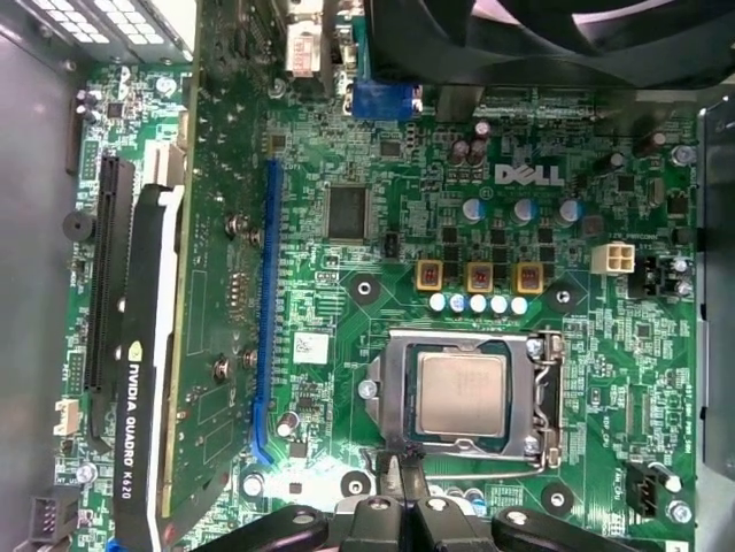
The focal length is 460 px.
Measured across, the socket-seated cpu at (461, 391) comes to 3 centimetres.
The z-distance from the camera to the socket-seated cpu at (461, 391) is 17 centimetres.
